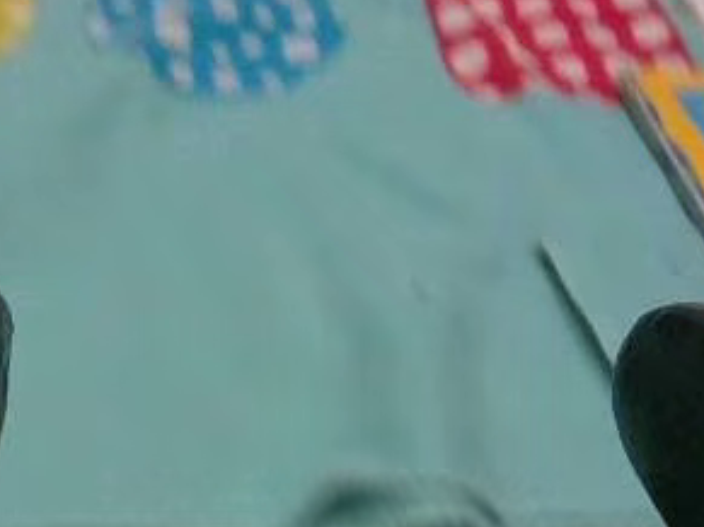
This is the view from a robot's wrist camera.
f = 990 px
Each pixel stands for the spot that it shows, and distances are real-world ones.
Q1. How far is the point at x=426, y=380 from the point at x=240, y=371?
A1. Best guess: 6.3 cm.

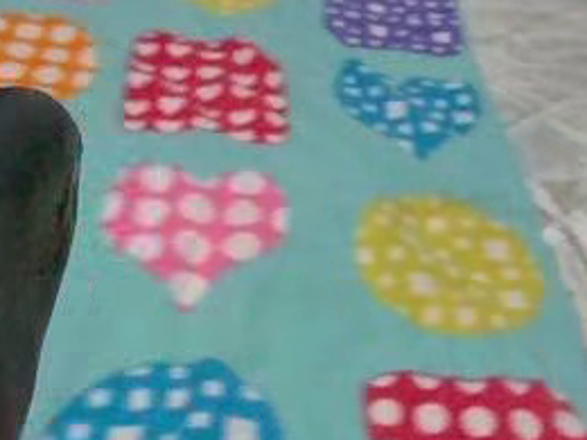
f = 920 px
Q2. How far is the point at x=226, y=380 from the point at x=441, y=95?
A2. Best guess: 35.6 cm.

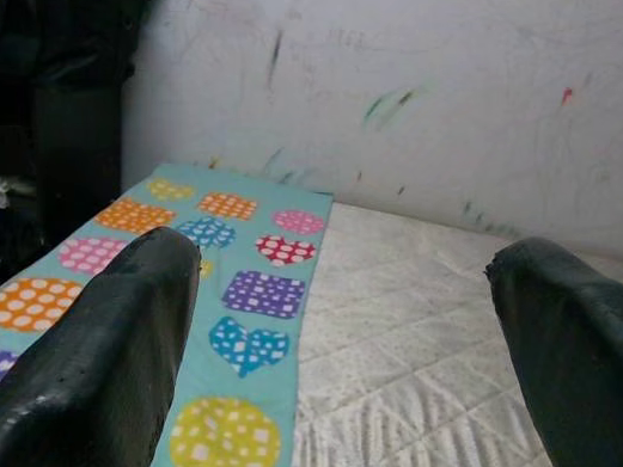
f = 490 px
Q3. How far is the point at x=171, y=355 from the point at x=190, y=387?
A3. Best guess: 59.6 cm.

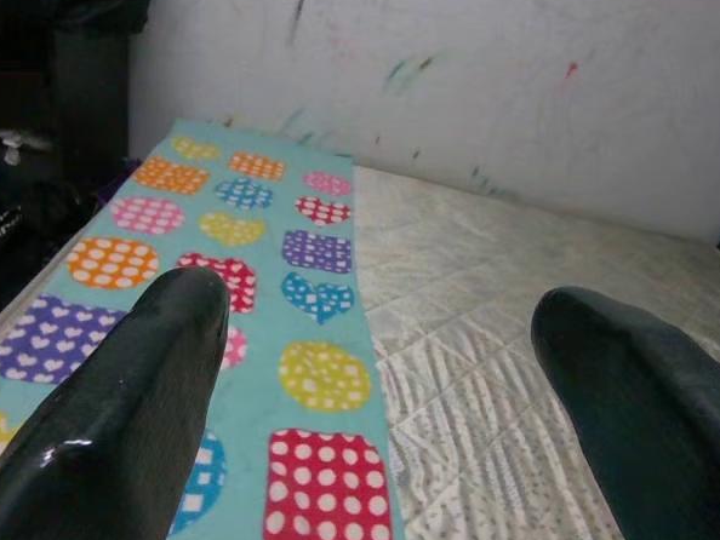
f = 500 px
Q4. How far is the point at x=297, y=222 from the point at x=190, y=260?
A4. Best guess: 27.0 cm.

